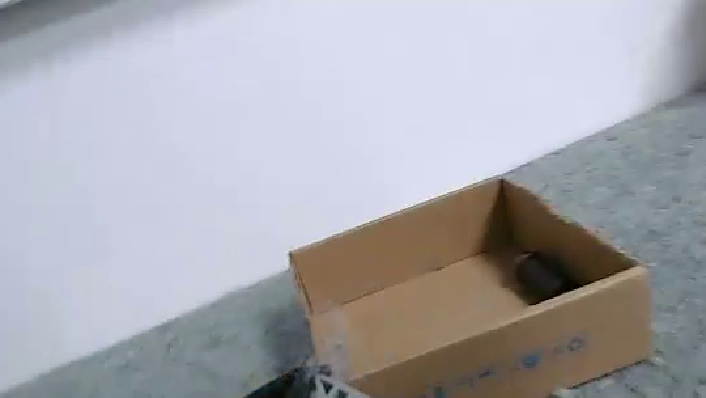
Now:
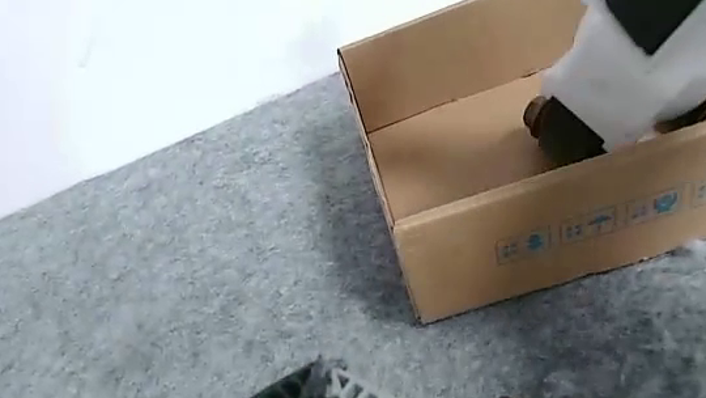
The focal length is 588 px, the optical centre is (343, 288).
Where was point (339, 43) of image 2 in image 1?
[289, 248]
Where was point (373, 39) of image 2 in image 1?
[316, 246]
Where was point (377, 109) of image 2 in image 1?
[320, 296]
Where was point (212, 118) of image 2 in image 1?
[185, 306]
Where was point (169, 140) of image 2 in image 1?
[146, 326]
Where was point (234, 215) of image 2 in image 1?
[203, 387]
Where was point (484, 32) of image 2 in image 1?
[401, 239]
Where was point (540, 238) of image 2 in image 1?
[443, 390]
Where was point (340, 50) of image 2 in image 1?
[291, 252]
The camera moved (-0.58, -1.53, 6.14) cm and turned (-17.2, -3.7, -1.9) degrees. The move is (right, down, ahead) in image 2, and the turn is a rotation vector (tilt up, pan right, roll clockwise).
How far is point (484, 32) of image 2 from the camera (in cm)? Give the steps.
Match in image 1: (401, 239)
Lens distortion: small
Without the rotation = (401, 239) rotated by (17.2, 3.7, 1.9) degrees = (451, 52)
Disparity in x = 451 - 484 = -33 px
Pixels from centre = 451 - 343 = 108 px
Depth = (focal length · move right - pixels from centre · move ahead) / disparity = (588 · (-0.58) - 108 · 6.14) / (-33) = (-341.04 - 663.12) / (-33) = -1004.16 / (-33) = 30.4 cm
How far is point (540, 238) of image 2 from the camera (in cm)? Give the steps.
Match in image 1: (443, 390)
Lens distortion: small
Without the rotation = (443, 390) rotated by (17.2, 3.7, 1.9) degrees = (481, 216)
Disparity in x = 481 - 540 = -59 px
Pixels from centre = 481 - 343 = 138 px
Depth = (focal length · move right - pixels from centre · move ahead) / disparity = (588 · (-0.58) - 138 · 6.14) / (-59) = (-341.04 - 847.32) / (-59) = -1188.36 / (-59) = 20.1 cm
